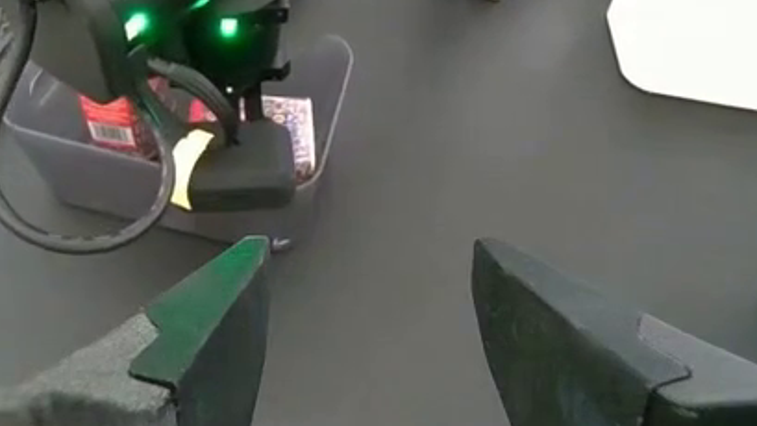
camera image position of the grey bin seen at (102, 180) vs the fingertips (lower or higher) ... Higher.
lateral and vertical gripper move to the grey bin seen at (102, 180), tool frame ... Left: 0.143 m, then down: 0.078 m.
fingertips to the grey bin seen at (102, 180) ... 0.298 m.
